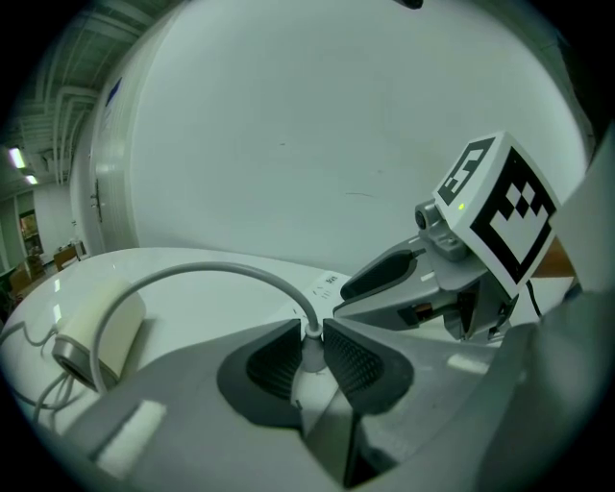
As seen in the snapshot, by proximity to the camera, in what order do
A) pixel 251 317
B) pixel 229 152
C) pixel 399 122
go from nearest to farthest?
pixel 251 317 < pixel 399 122 < pixel 229 152

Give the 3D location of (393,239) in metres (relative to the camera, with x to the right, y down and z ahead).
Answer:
(0.180, -0.015, 0.287)

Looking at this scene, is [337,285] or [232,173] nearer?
[337,285]

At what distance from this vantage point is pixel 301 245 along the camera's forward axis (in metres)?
0.319

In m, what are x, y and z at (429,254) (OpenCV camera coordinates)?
(0.097, 0.006, 0.099)

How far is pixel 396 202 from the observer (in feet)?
0.860

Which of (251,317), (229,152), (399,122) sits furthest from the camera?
(229,152)

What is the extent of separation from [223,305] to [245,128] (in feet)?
1.124

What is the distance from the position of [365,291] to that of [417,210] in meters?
0.105

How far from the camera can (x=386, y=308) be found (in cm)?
9.2

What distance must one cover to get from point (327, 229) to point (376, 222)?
10.2 cm

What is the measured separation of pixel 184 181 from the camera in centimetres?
30.0

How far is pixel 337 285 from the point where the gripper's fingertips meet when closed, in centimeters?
10.4

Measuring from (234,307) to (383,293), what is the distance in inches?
7.15

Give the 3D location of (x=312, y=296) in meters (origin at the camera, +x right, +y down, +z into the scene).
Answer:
(0.004, 0.066, 0.185)

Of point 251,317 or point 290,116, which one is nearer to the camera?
point 251,317

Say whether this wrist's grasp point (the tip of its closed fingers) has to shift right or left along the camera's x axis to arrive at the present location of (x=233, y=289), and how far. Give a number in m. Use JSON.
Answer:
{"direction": "left", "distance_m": 0.129}

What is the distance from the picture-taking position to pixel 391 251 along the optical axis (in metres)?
0.155

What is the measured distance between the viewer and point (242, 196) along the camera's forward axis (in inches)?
11.74

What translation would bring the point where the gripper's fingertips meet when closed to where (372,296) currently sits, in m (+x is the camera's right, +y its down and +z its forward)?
(0.044, -0.012, 0.001)

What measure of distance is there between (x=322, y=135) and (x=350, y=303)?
0.948 ft

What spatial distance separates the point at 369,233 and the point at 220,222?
13.77 inches

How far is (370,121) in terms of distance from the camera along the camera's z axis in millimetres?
216

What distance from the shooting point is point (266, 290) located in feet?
0.728

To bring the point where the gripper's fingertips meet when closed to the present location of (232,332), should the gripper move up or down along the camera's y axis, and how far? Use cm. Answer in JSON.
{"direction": "down", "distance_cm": 4.4}

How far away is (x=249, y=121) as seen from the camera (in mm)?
240

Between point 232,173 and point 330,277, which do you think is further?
point 232,173
